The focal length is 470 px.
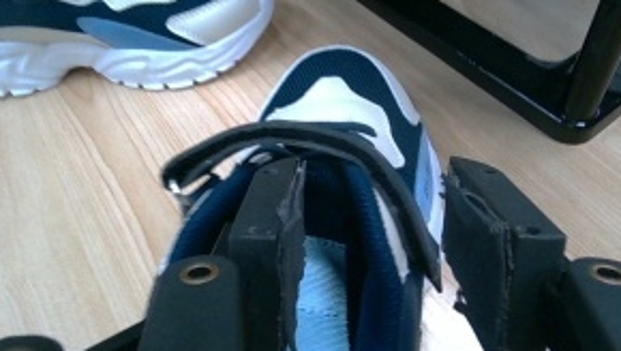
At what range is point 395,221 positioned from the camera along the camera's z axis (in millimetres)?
103

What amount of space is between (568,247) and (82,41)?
0.942 feet

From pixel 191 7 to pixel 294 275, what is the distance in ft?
0.746

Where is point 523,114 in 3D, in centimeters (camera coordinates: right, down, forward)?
(11.2, -3.2, 23.6)

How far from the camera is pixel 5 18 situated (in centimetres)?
26.9

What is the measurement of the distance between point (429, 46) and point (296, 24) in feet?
0.304

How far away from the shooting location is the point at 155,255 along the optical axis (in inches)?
8.98

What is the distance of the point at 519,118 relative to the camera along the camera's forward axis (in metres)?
0.239

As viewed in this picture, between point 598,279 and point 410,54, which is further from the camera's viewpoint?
point 410,54

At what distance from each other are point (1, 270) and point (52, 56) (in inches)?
5.38

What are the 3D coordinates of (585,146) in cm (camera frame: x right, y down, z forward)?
(13.7, -1.4, 22.3)

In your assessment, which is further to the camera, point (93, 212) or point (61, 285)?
point (93, 212)

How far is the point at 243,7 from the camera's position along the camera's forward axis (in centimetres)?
27.0

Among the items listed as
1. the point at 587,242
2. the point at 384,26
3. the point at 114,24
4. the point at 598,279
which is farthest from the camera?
the point at 384,26

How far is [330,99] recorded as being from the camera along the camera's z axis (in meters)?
0.195

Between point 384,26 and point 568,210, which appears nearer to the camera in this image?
point 568,210

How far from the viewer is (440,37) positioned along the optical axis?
10.55 inches

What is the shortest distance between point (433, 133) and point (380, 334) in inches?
6.76

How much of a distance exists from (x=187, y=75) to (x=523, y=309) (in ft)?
0.833

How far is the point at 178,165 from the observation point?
0.424ft

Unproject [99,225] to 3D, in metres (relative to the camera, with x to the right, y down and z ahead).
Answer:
(-0.108, 0.026, 0.244)

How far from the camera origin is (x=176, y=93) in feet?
0.963

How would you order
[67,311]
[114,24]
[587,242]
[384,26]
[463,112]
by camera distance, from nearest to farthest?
[587,242]
[67,311]
[463,112]
[114,24]
[384,26]
